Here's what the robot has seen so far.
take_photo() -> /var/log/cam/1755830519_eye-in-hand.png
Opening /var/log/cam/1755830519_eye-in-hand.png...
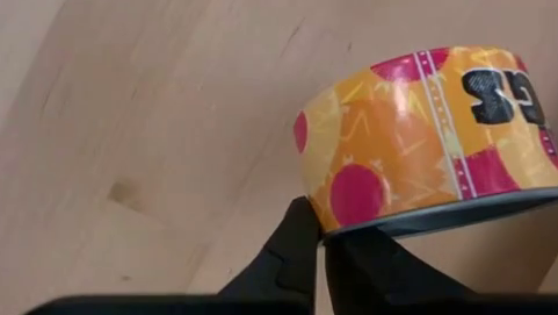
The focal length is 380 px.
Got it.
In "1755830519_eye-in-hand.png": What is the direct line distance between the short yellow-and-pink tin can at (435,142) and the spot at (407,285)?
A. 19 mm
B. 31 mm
B
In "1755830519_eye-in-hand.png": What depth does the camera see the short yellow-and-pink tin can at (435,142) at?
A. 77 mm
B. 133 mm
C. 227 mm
A
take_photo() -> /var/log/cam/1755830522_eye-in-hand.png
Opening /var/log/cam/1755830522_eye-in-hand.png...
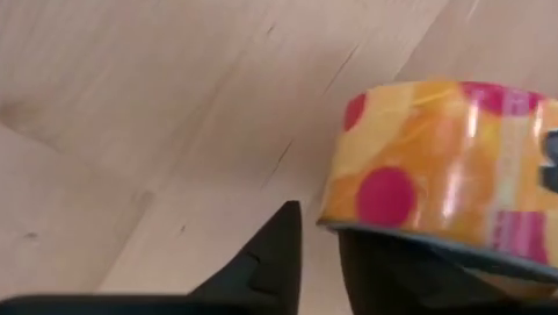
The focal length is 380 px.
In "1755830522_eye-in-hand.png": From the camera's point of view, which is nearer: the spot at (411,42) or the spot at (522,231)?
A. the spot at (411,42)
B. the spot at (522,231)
B
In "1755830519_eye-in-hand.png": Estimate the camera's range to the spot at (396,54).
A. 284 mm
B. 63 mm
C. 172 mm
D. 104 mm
C
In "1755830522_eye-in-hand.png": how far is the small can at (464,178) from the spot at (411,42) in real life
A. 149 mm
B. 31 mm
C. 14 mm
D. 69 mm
D
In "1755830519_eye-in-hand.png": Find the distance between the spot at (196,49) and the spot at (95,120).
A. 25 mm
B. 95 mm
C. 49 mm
C
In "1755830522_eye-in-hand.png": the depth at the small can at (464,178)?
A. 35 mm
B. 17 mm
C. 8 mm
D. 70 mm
D
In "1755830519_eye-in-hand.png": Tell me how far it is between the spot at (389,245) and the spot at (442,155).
21 mm.
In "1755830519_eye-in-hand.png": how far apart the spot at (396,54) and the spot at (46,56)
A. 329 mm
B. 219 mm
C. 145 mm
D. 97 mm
C
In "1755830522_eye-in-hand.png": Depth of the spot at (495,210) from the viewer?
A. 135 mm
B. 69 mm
B
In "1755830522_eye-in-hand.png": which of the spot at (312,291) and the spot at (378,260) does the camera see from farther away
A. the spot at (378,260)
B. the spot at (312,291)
B
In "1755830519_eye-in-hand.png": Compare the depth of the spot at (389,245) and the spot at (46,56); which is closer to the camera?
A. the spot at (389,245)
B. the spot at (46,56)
A
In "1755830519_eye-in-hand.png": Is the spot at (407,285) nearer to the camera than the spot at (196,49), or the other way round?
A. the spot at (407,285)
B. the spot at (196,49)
A
